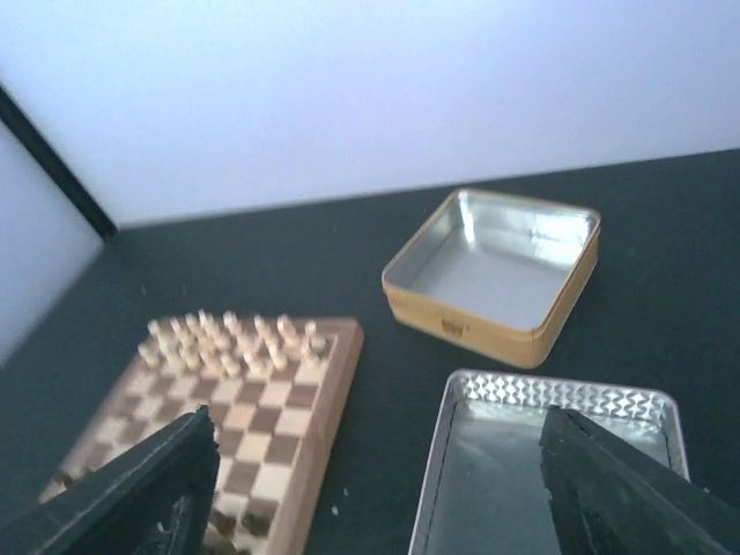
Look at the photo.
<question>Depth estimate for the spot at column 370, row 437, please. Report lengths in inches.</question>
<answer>16.9 in</answer>
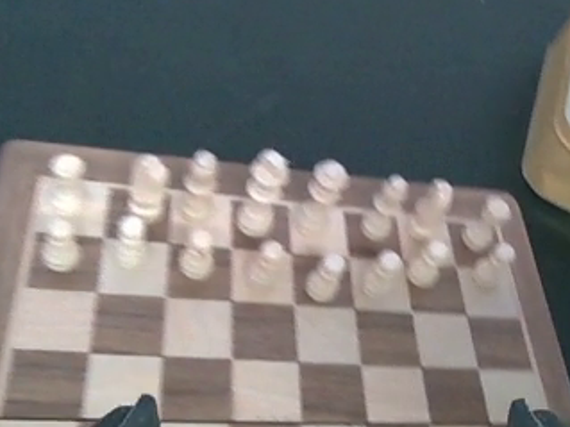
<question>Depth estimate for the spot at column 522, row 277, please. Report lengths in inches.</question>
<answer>15.0 in</answer>
